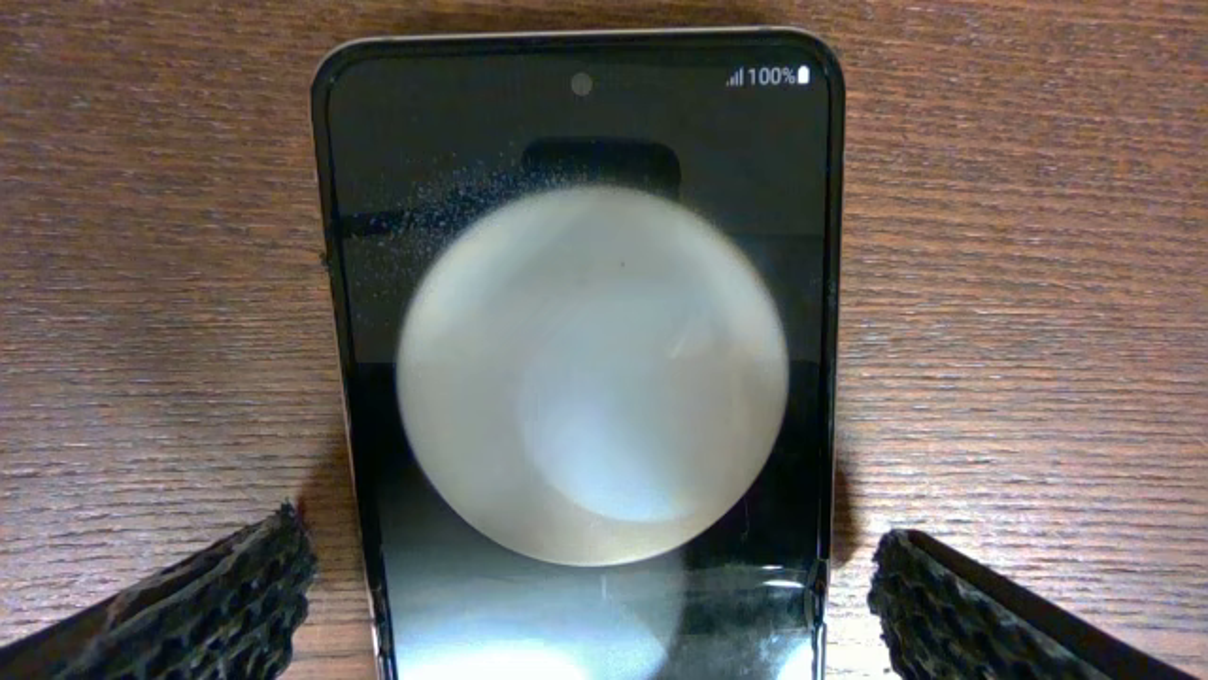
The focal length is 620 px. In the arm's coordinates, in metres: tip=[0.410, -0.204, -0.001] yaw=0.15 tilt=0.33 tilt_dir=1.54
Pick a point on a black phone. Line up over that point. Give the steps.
Black phone: pixel (472, 121)
Spot straight below the gripper: (599, 558)
Gap right in the picture ~ -0.018 m
Gap up in the picture ~ 0.064 m
Picture right, in the arm's axes = (cos(yaw), sin(yaw)) = (cos(0.15), sin(0.15)) = (0.989, 0.149)
Picture up, in the arm's axes = (-sin(yaw), cos(yaw)) = (-0.149, 0.989)
Move = gap right * picture right + gap up * picture up = -0.018 * (0.989, 0.149) + 0.064 * (-0.149, 0.989) = (-0.027, 0.061) m
Goal = tip + move = (0.410, -0.204) + (-0.027, 0.061) = (0.383, -0.143) m
Length of the move = sqrt((-0.027)**2 + 0.061**2) = 0.067 m
Lined up already (within 0.02 m)? 0.067 >= 0.02, so no
